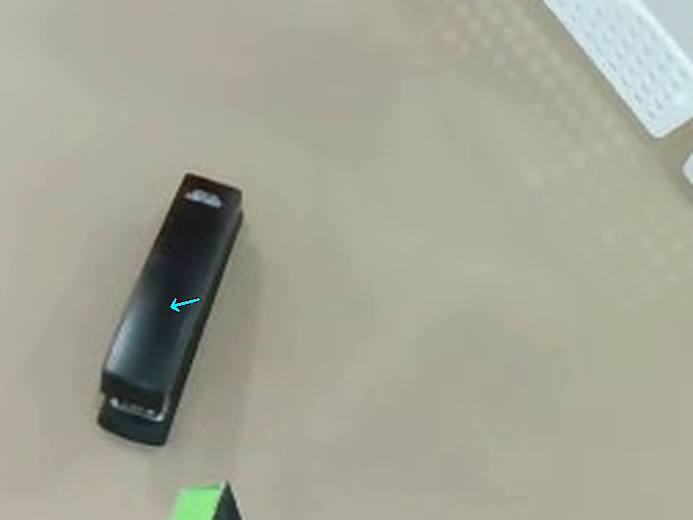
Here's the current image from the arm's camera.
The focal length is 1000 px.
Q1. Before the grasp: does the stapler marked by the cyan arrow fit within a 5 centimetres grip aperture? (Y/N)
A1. Y

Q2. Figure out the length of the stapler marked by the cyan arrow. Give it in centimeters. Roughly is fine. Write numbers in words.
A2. twelve centimetres

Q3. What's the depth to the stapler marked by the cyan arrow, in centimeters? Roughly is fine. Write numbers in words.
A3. forty centimetres

